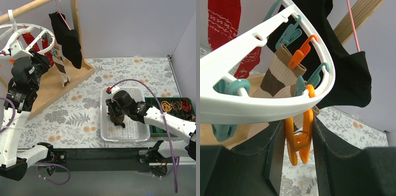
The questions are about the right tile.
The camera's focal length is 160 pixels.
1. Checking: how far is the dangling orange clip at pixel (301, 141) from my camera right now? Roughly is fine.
around 13 cm
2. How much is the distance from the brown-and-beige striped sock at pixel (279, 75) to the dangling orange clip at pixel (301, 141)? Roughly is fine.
around 20 cm
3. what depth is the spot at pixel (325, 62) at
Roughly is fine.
around 20 cm
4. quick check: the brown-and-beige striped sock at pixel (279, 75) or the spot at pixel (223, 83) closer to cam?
the spot at pixel (223, 83)
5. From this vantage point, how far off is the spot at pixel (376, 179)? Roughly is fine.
around 3 cm
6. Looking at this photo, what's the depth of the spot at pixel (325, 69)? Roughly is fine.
around 18 cm
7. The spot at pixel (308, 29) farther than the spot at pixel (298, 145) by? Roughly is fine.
around 12 cm
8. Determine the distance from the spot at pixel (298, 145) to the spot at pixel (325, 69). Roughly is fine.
around 9 cm
